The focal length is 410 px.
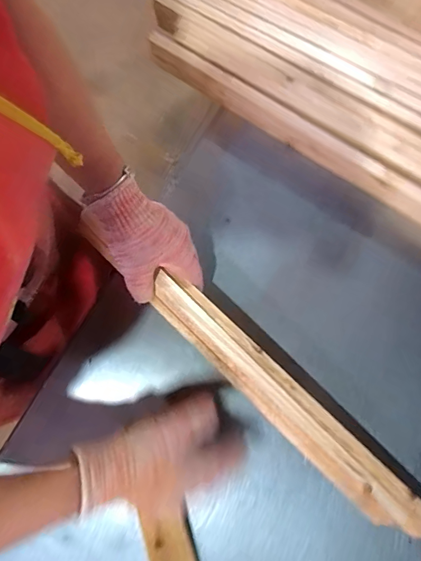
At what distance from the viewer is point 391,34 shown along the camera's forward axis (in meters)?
0.54

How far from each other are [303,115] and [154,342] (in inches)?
14.75

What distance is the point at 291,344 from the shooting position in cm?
53.9

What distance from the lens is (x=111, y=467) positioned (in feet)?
1.20

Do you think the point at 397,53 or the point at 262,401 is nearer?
the point at 262,401

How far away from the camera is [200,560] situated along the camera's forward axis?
1.631 feet

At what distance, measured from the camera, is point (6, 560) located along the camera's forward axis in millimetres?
512

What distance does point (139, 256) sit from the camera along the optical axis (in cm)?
42.5

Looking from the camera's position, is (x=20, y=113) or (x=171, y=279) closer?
(x=20, y=113)

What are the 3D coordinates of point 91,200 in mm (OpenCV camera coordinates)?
(-120, -81, 416)

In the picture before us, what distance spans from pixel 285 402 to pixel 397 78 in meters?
0.45

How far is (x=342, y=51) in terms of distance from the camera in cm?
54.7

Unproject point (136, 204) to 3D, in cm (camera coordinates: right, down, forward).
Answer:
(-7.5, -7.9, 42.0)

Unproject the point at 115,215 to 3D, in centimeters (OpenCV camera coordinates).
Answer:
(-9.6, -6.6, 41.4)

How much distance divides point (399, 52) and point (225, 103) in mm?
249

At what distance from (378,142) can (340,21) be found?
0.19 metres

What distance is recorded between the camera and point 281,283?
548mm

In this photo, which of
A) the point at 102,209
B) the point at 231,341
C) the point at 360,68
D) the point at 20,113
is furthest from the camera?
the point at 360,68

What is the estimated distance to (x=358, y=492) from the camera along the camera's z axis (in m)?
0.46

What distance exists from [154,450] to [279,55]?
0.52m

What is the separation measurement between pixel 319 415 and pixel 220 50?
0.49 m

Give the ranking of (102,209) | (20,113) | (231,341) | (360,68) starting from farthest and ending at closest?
(360,68)
(231,341)
(102,209)
(20,113)

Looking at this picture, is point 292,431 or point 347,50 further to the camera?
point 347,50
